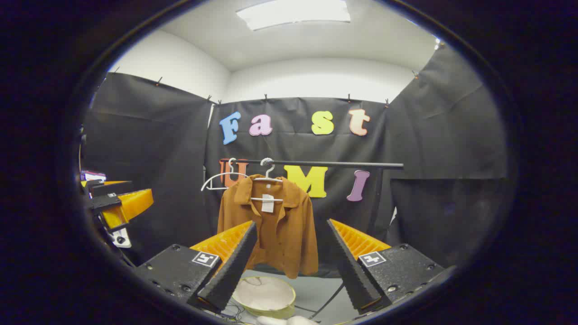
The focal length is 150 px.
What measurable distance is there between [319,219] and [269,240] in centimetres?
60.7

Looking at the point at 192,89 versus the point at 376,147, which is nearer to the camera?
the point at 376,147

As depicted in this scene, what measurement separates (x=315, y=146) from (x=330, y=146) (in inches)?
4.72

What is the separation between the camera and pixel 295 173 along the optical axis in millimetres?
1119

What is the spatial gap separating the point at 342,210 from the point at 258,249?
0.755 m

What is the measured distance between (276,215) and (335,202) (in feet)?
2.064

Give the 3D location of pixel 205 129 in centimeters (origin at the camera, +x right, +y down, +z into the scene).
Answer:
(-85.7, -41.7, 123.1)

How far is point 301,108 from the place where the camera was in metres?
1.225

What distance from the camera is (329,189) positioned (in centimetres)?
108.4

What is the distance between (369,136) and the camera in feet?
3.541

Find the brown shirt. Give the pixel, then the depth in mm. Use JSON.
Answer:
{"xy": [271, 225], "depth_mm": 601}

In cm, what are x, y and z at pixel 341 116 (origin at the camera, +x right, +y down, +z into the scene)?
(45.4, -49.9, 115.8)

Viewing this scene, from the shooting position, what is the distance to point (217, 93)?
1760 mm

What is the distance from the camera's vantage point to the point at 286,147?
118.3 cm

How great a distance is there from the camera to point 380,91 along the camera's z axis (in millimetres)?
1391

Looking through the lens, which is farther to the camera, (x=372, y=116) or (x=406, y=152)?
(x=372, y=116)

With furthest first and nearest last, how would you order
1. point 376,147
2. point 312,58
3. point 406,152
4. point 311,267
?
point 312,58, point 376,147, point 406,152, point 311,267

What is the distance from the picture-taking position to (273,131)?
48.12 inches

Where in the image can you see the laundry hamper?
[266, 295]
